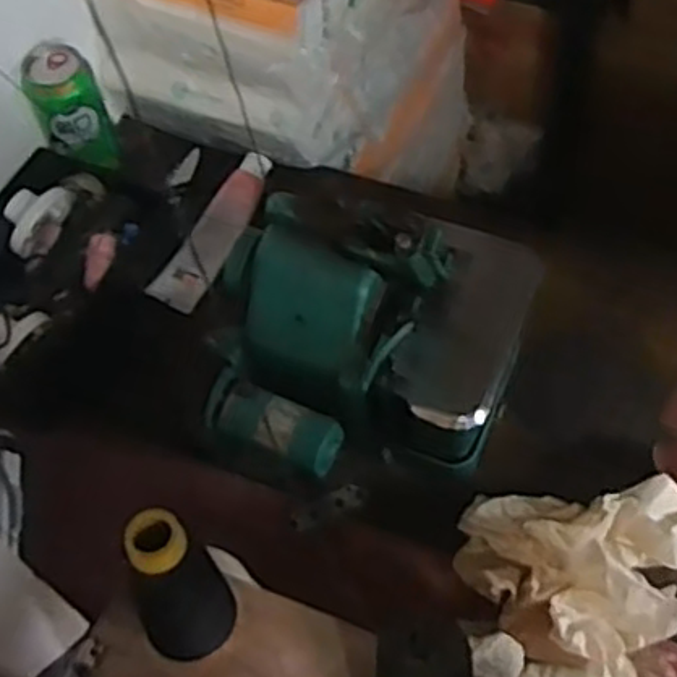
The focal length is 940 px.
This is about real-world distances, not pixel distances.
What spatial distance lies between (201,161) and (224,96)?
0.10m

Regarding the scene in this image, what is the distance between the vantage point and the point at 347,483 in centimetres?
79.3

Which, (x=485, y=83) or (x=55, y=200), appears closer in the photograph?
(x=55, y=200)

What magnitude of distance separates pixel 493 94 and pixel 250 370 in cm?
88.5

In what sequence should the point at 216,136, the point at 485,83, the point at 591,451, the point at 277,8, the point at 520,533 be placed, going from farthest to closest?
the point at 485,83 > the point at 216,136 > the point at 277,8 > the point at 591,451 > the point at 520,533

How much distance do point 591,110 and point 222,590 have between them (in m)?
1.28

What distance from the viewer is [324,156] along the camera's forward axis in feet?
3.28

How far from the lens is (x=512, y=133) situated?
153.6 centimetres

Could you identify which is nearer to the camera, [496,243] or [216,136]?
[496,243]

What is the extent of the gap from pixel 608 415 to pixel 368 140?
0.45 metres

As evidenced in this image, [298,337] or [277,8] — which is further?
[277,8]

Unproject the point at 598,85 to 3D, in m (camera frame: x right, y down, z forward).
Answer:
(0.431, -0.420, 1.548)

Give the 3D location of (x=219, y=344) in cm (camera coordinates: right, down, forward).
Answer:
(-9.6, 0.4, 76.2)

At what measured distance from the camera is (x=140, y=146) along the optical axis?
99.6cm

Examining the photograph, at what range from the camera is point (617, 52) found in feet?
4.97

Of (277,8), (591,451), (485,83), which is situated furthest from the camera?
(485,83)

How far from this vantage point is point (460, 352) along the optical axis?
0.76 meters

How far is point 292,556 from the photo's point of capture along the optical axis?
2.531 ft

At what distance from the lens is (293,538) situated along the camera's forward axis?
0.78 m

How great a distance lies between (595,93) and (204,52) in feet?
2.87

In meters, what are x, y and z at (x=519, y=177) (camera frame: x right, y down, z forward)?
(0.308, -0.275, 1.599)

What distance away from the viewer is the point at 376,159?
1.17 meters

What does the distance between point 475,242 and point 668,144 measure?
98.2 cm
